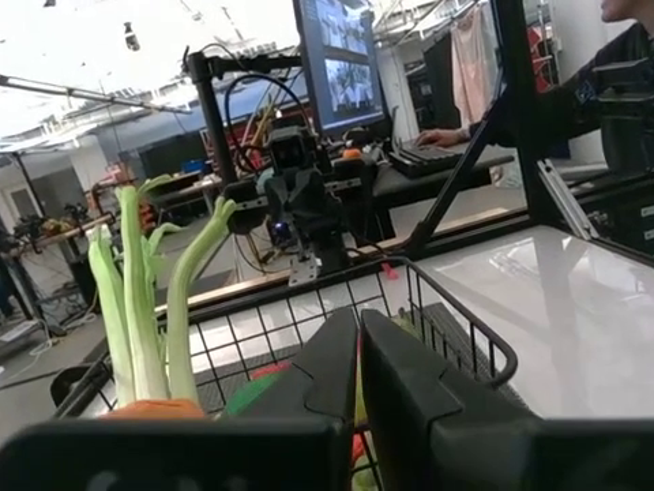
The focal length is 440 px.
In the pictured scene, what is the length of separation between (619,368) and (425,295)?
0.197 metres

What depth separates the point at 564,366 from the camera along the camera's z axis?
0.331 m

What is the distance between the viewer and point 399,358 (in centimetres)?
7.7

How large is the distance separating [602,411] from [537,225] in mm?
334

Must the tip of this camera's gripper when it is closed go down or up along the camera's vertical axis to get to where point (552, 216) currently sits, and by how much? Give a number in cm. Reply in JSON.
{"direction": "up", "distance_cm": 5.8}

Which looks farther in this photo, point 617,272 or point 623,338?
point 617,272

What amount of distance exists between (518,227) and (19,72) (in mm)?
4468

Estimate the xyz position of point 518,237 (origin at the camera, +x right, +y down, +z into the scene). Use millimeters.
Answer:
(234, -9, 544)

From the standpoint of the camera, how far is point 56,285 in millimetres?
3542

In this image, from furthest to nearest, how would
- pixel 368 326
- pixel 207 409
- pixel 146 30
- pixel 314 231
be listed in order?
pixel 146 30 > pixel 314 231 > pixel 207 409 > pixel 368 326

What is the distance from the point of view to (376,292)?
20.23 inches

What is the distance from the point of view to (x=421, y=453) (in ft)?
0.202

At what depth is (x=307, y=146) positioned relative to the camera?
0.529 m

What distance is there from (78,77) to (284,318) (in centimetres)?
422.9

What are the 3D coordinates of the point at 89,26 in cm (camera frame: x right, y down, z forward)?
(-202.7, -186.4, 369.2)

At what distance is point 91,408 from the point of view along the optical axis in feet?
1.520

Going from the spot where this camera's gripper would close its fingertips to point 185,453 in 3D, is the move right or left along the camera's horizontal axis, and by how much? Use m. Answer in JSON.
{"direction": "left", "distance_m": 0.019}

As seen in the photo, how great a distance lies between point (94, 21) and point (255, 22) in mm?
1359

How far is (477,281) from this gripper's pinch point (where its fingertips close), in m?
0.398

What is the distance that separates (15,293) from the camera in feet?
10.996

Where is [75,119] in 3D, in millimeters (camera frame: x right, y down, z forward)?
(-2292, -1149, 3947)

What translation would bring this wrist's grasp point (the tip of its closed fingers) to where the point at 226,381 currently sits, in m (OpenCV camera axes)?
(-0.107, 0.115, 0.325)

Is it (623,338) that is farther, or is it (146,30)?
(146,30)

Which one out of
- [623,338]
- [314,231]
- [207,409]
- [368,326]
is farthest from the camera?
[314,231]

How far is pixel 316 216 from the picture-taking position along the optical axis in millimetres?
548

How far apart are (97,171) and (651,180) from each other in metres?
4.308

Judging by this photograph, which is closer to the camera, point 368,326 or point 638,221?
point 368,326
